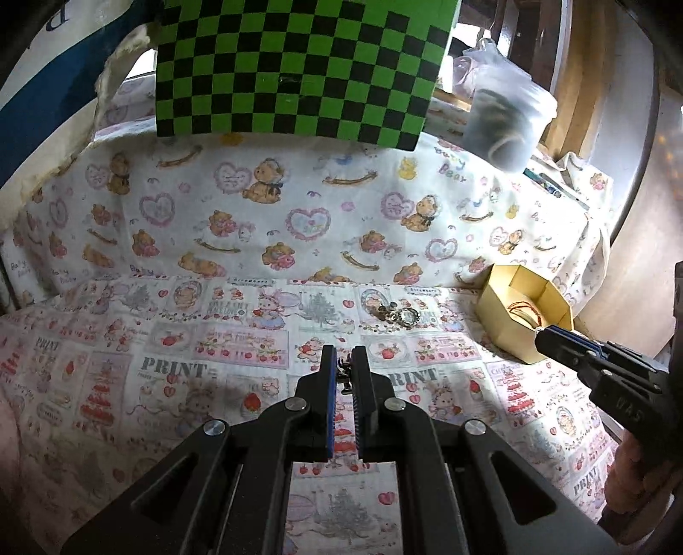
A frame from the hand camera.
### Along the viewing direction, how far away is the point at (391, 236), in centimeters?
22.9 centimeters.

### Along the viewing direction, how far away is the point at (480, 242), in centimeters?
24.8 centimeters.

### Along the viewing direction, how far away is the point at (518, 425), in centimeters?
16.4 centimeters.

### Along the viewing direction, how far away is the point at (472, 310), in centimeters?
26.7 centimeters.

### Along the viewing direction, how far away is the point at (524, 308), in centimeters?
27.3 centimeters.

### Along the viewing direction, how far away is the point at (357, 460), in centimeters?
13.9 centimeters.

